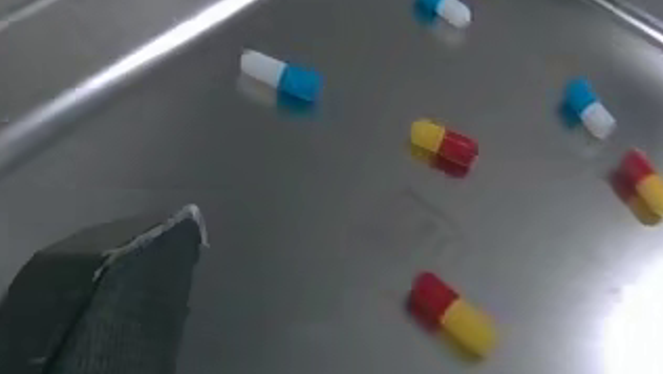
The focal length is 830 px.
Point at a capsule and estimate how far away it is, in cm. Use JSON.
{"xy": [450, 318], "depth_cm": 18.6}
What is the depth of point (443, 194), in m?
0.21
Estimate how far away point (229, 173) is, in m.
0.20
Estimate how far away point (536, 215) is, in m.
0.22
